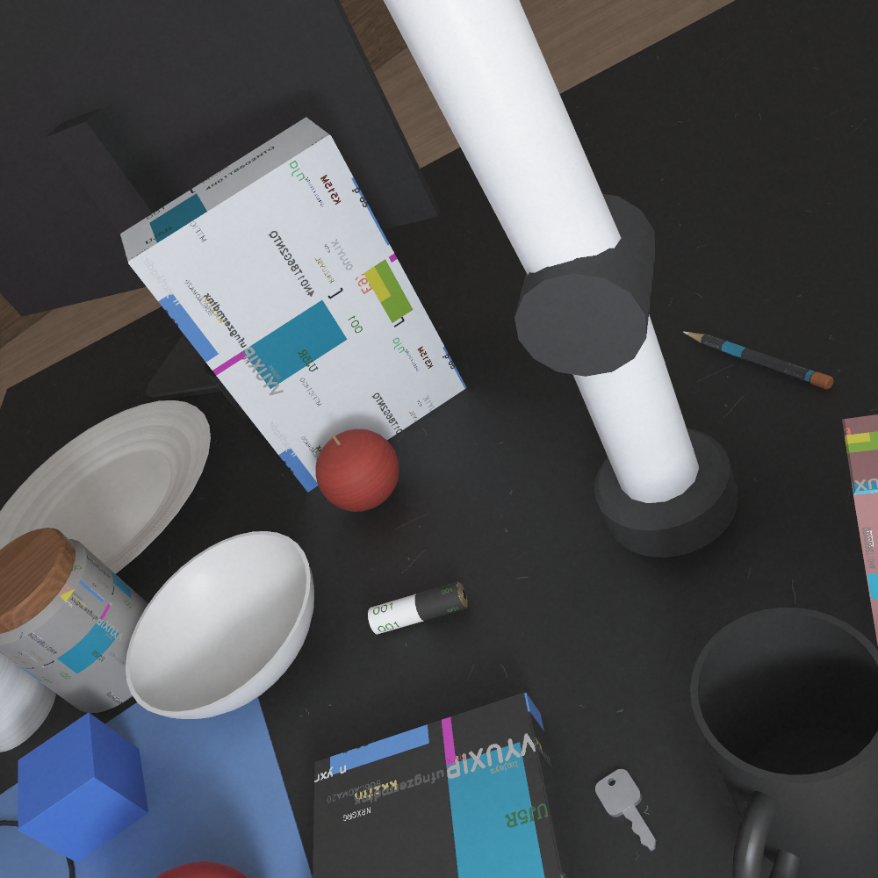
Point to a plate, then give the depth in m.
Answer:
[115, 481], 0.850 m

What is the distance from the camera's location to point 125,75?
731 millimetres

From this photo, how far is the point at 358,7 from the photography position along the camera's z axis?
11.134ft

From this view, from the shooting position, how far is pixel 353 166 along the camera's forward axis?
0.736m

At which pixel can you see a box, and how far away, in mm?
(295, 298), 623 mm

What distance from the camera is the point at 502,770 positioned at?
44.0cm

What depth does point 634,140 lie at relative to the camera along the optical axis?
903 millimetres

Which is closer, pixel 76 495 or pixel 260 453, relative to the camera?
pixel 260 453

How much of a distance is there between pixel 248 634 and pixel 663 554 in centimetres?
30.2

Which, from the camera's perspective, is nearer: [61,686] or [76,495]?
[61,686]

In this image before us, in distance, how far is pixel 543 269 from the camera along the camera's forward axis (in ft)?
1.323

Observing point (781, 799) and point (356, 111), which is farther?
point (356, 111)

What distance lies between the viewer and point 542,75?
354 millimetres

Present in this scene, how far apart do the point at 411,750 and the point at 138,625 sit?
248 mm

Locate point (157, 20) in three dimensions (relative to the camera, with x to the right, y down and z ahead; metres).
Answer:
(-0.227, -0.337, 0.684)

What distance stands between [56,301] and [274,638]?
1.930 feet

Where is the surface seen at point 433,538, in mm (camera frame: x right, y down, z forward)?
(-4, 72, 615)

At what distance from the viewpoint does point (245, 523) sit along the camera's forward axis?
2.362 ft

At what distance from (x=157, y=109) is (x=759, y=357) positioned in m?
0.549
